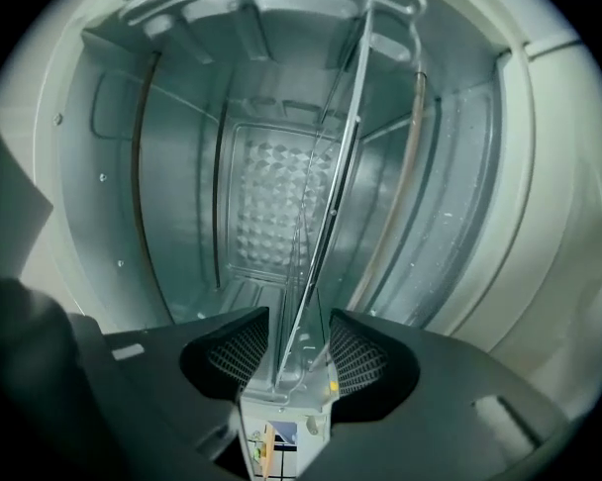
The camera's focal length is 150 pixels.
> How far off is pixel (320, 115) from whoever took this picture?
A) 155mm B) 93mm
A
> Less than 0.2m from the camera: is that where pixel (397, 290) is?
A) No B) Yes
B
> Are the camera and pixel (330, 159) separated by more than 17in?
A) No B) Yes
A
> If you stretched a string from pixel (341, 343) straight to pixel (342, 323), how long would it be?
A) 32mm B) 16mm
B
